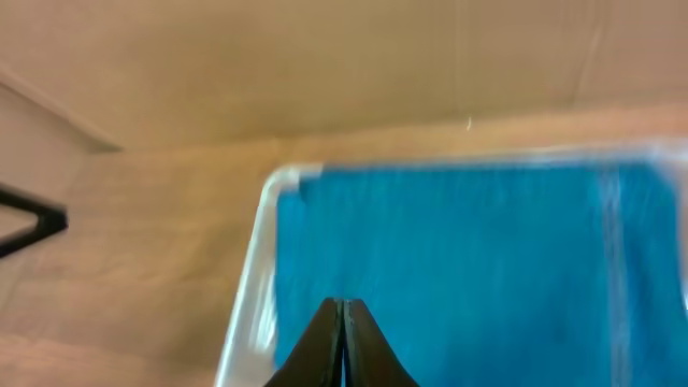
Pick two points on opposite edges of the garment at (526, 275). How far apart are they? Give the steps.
Physical size ≈ 31.6 cm
Opposite edges: (275, 275), (677, 275)
Size in pixels = 677 - 275 = 402 px
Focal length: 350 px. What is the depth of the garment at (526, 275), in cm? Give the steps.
Distance = focal length · physical size / size in pixels = 350 · 31.6 / 402 = 27.5 cm
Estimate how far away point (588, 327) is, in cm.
23.8
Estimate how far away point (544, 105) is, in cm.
47.6
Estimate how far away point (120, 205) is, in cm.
67.2
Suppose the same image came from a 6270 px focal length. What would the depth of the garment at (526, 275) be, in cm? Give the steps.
Distance = focal length · physical size / size in pixels = 6270 · 31.6 / 402 = 492.9 cm
